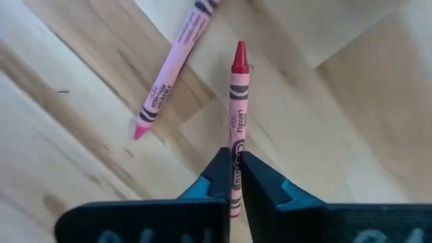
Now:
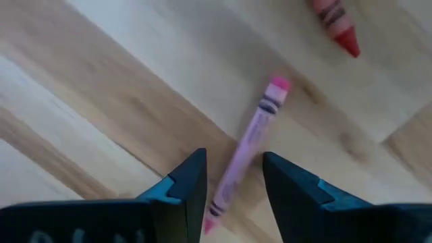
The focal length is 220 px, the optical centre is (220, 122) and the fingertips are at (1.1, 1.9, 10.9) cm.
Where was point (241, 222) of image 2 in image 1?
[172, 135]
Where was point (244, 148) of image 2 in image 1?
[174, 48]
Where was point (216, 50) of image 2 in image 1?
out of view
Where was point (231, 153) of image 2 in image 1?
[165, 54]
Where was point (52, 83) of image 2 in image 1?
out of view
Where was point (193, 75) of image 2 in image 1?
out of view
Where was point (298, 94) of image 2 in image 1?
out of view
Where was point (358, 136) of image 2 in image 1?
[294, 57]
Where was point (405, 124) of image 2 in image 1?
[341, 51]
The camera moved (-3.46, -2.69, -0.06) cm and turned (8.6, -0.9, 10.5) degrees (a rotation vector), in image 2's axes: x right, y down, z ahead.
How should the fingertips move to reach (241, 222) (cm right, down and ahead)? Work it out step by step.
Same point in image 1: (172, 135)
Lens distortion: small
With the camera's turn undone = (172, 135) rotated by (-8.6, 0.9, -10.5) degrees = (181, 177)
Parallax in x = 181 - 241 = -60 px
Pixels from centre = 181 - 220 = -39 px
Depth = (focal length * move right - pixels from centre * move ahead) / parallax = (220 * (-3.46) - (-39) * (-0.06)) / (-60) = (-761.2 - 2.34) / (-60) = -763.54 / (-60) = 12.7 cm
Right of the camera = (x - centre x) * depth / focal length = (241 - 220) * 12.7 / 220 = 1.2 cm
Down from the camera = (y - centre y) * depth / focal length = (222 - 122) * 12.7 / 220 = 5.8 cm
From the fingertips = (right, down, depth) - fingertips = (1.2, 5.8, 12.7) - (1.1, 1.9, 10.9) = (0.1, 3.9, 1.8) cm
Is that point where the fingertips would close? no
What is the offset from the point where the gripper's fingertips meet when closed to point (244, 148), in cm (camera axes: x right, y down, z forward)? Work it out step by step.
Same point in image 1: (174, 48)
Lens distortion: small
With the camera's turn undone = (174, 48) rotated by (-8.6, 0.9, -10.5) degrees = (170, 92)
Parallax in x = 170 - 244 = -74 px
Pixels from centre = 170 - 220 = -50 px
Depth = (focal length * move right - pixels from centre * move ahead) / parallax = (220 * (-3.46) - (-50) * (-0.06)) / (-74) = (-761.2 - 3) / (-74) = -764.2 / (-74) = 10.3 cm
Right of the camera = (x - centre x) * depth / focal length = (244 - 220) * 10.3 / 220 = 1.1 cm
Down from the camera = (y - centre y) * depth / focal length = (148 - 122) * 10.3 / 220 = 1.2 cm
From the fingertips = (right, down, depth) - fingertips = (1.1, 1.2, 10.3) - (1.1, 1.9, 10.9) = (0.0, -0.7, -0.6) cm
Is that point where the fingertips would close? yes
